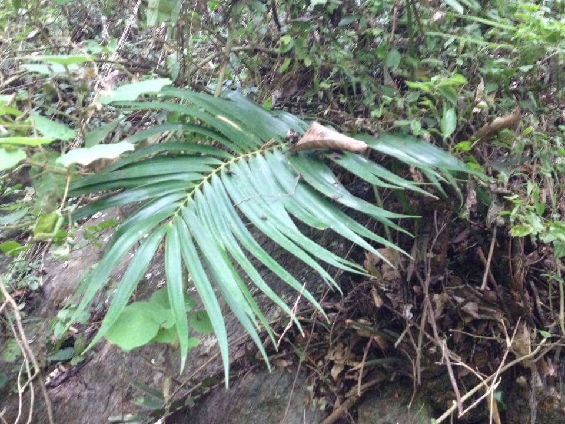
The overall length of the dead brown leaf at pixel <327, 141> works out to 0.14 m.
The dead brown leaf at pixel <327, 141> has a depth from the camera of 1.55 m.
